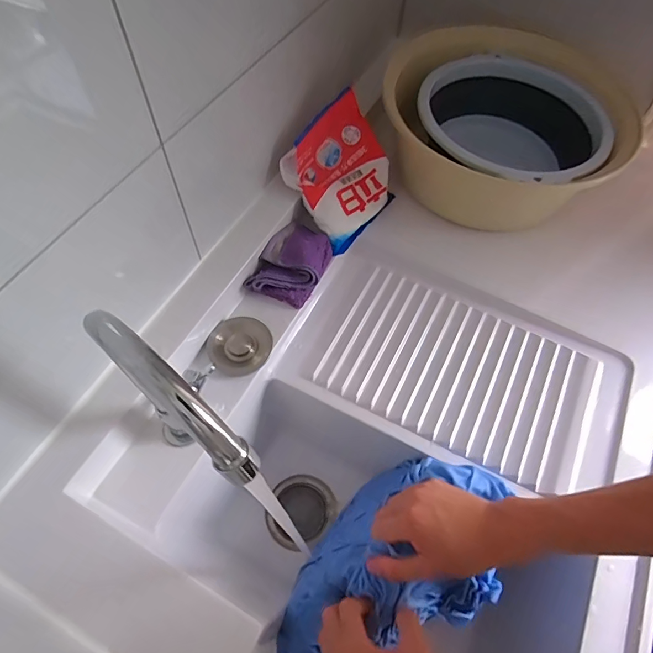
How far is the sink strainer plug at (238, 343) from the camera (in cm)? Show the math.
Edges: (204, 345), (272, 345)
Actual span ≈ 9.0 cm
Apparent span = 272 - 204 = 68 px
Focal length ≈ 430 px
Distance from the camera = focal length × actual span / apparent span = 430 × 9.0 / 68 = 56.9 cm
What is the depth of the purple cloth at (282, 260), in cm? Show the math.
Edges: (310, 229), (270, 297)
Actual span ≈ 11.5 cm
Apparent span = √((310 - 270)² + (297 - 229)²) = 79 px
Distance from the camera = focal length × actual span / apparent span = 430 × 11.5 / 79 = 62.6 cm
